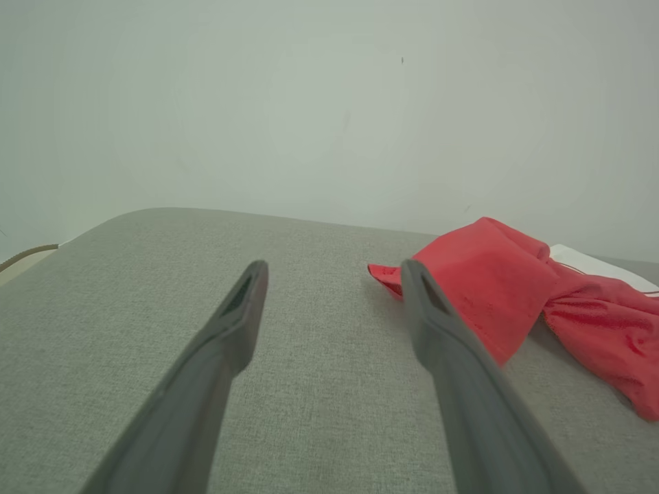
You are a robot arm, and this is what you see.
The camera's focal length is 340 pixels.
Input: Please report the distance between the lens and the point at (x=447, y=259).
A) 26.6 cm B) 53.5 cm
Output: A
Input: Is the distance from the camera to the point at (x=475, y=387) greater than the distance to the point at (x=62, y=91)?
A) No B) Yes
Output: A
Input: What's the additional depth of the point at (x=325, y=353) compared with the point at (x=171, y=420)?
A) 33.4 cm B) 20.0 cm
Output: B
Input: Find the distance between the point at (x=60, y=378) and the camera.
A) 13.0 cm B) 22.0 cm C) 37.5 cm
Output: B
Input: What's the spatial distance between the point at (x=475, y=387) and the point at (x=325, y=353)?
A) 12.6 cm B) 34.1 cm C) 7.7 cm D) 20.7 cm
Output: D
